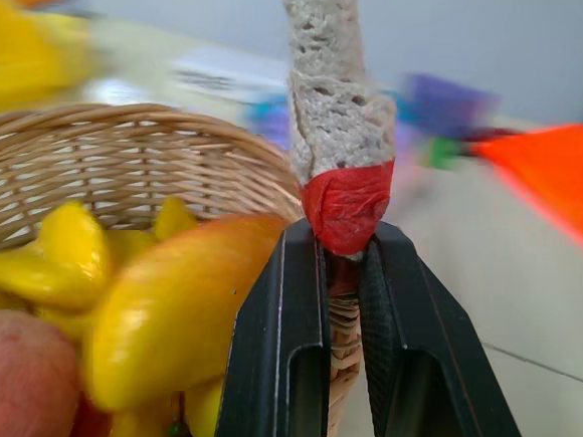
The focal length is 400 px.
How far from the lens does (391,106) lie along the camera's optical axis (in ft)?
0.235

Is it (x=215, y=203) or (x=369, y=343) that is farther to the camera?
(x=215, y=203)

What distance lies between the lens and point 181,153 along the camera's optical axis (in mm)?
219

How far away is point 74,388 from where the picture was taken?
0.134 m

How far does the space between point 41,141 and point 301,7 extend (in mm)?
186

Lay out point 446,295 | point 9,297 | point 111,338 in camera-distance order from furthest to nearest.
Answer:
point 9,297
point 111,338
point 446,295

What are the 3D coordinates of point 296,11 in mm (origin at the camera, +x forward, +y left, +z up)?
(72, -1, 38)

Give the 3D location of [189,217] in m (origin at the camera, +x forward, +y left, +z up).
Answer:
(0.207, 0.053, 0.001)

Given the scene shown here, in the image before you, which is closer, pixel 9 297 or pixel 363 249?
pixel 363 249

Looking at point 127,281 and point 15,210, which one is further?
point 15,210

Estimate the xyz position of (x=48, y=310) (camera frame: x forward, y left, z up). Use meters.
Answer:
(0.170, 0.104, -0.040)

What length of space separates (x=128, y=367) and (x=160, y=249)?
0.126 feet

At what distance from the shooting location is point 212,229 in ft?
0.474

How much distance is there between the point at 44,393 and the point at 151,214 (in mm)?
126

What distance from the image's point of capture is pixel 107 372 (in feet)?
0.376

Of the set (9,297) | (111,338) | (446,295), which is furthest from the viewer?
(9,297)

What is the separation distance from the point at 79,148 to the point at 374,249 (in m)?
0.194

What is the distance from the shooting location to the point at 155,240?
192 millimetres

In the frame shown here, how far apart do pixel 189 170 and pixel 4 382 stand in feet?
0.437

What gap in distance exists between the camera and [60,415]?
0.125m

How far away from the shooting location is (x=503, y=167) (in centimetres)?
41.3

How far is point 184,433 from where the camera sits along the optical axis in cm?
14.9

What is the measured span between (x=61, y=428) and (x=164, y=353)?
0.143ft
